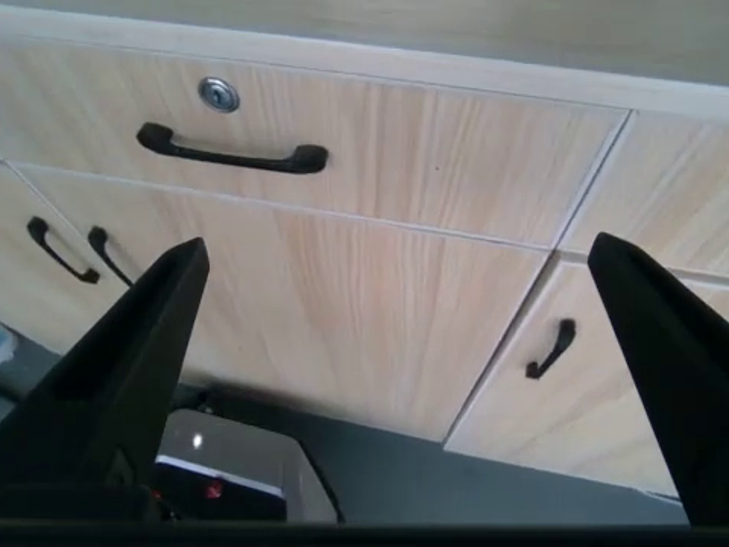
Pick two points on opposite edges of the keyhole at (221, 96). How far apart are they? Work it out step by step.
Real span ≈ 2.5 cm
Opposite edges: (199, 83), (239, 107)
Span in pixels = √((239 - 199)² + (107 - 83)²) = 47 px
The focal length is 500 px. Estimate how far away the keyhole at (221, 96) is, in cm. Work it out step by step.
Distance = focal length · real span / span in pixels = 500 · 2.5 / 47 = 26.6 cm
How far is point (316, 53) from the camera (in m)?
0.248
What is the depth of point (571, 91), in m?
0.243
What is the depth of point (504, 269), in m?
0.384
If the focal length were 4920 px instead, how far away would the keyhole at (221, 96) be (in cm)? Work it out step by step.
Distance = focal length · real span / span in pixels = 4920 · 2.5 / 47 = 261.7 cm
